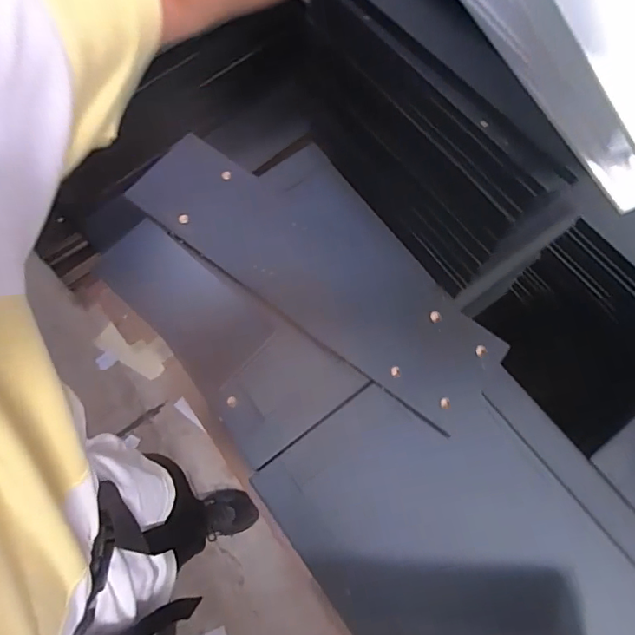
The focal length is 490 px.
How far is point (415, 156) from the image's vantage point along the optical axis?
662 mm

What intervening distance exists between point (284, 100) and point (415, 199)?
24.41 inches

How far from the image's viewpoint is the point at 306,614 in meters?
1.214

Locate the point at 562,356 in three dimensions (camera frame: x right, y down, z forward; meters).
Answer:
(0.444, 0.071, 0.888)

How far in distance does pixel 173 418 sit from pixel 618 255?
1.221 m

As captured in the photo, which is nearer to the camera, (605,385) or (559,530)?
(559,530)

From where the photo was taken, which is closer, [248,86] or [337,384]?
[337,384]

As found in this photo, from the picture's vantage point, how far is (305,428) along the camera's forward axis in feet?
2.277

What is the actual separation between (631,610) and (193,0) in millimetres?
799

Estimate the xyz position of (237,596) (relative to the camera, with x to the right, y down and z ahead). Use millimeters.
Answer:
(-208, 725, 1275)

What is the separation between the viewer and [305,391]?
2.350 feet

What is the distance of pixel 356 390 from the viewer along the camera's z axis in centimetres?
71.1

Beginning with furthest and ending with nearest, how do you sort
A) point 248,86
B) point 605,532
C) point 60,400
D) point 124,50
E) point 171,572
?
point 248,86
point 605,532
point 171,572
point 60,400
point 124,50

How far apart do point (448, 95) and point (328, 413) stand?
1.419 ft

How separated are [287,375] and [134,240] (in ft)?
1.167

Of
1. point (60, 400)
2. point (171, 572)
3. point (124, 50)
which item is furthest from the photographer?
point (171, 572)

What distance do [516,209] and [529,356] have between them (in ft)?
1.483

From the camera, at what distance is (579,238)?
0.826 m

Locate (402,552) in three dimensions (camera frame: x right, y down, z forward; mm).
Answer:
(107, 296, 618)

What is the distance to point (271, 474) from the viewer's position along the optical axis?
0.674 meters

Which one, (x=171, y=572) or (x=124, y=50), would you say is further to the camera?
(x=171, y=572)

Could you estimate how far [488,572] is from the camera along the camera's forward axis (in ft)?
2.046

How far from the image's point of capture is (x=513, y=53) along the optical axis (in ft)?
1.712
